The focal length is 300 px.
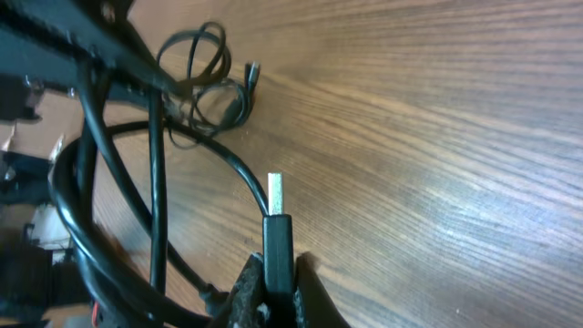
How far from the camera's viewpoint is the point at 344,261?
266 mm

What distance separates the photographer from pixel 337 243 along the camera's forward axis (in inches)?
10.80

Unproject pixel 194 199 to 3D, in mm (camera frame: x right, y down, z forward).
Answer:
(-133, 53, 415)

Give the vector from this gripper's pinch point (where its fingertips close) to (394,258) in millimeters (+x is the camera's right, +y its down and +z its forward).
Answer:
(87, 44, 147)

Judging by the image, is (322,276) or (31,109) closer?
(31,109)

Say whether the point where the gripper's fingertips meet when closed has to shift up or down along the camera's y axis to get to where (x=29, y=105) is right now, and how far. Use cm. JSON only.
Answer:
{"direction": "up", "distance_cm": 6.5}

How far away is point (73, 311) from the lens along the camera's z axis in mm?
411

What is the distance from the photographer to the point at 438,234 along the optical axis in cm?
22.7

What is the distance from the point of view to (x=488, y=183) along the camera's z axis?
21.6 cm

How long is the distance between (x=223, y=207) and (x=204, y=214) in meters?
0.037

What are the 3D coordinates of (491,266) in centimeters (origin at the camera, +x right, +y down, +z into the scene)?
(14.0, 7.2, 20.3)

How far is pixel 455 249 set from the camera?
0.716 feet

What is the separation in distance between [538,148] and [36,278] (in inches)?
21.22

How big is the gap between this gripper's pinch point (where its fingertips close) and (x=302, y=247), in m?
0.206

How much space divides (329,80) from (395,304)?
0.228 meters

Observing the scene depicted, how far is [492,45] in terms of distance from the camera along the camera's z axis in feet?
0.782

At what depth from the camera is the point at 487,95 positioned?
23.1 centimetres

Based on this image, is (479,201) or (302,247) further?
(302,247)

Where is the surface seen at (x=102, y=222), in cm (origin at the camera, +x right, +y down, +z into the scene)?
(-35.8, 11.6, 56.3)

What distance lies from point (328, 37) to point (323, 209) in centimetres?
19.9

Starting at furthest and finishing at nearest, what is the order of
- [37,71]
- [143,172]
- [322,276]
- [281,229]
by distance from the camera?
[143,172], [322,276], [37,71], [281,229]

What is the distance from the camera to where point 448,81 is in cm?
25.2

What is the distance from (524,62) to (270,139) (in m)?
0.248

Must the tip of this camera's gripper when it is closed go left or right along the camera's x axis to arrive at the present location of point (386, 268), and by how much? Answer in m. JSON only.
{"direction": "right", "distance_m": 0.081}

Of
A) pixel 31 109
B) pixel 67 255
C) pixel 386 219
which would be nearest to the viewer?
pixel 31 109

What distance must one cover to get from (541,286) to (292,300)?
200 mm

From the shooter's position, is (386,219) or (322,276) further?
(322,276)
